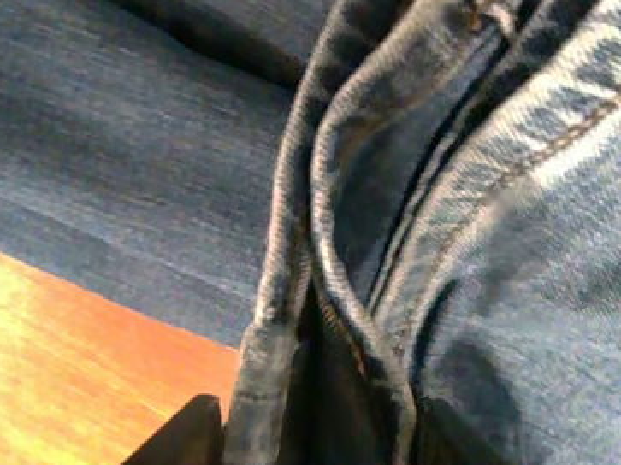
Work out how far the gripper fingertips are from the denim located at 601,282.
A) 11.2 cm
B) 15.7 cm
A)

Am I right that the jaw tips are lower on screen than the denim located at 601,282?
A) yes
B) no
A)

